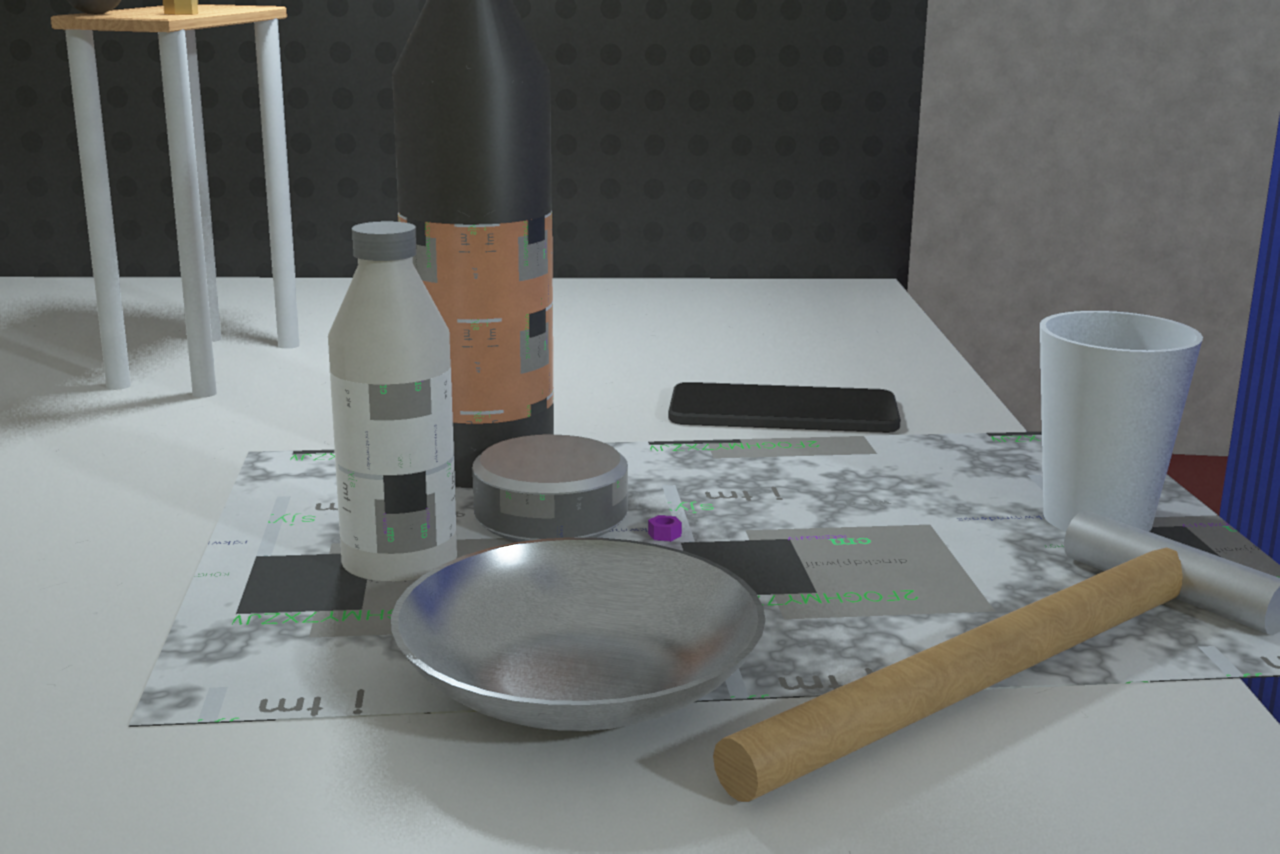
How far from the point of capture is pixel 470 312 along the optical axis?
2.673ft

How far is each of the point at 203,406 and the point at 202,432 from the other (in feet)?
0.181

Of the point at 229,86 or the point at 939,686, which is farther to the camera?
the point at 229,86

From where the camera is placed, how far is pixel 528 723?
1.857 feet

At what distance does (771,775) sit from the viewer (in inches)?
21.21

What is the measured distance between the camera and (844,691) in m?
0.576

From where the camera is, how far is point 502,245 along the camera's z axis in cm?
80.7

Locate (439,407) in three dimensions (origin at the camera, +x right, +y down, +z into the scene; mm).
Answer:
(-98, -10, 714)

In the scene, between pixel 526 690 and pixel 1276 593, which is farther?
pixel 1276 593

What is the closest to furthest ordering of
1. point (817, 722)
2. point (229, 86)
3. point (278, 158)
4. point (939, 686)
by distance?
point (817, 722) < point (939, 686) < point (278, 158) < point (229, 86)

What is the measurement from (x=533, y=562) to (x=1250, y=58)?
3.014 meters

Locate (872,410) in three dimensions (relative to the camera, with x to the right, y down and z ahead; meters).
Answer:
(0.155, -0.011, 0.970)

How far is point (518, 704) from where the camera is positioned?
0.551m

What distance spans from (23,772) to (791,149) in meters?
0.935

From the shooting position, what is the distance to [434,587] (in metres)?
0.655

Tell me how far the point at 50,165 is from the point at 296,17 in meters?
0.263

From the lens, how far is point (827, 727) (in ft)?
1.831

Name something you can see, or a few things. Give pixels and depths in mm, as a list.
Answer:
- hammer (998, 650): 620 mm
- phone (784, 407): 974 mm
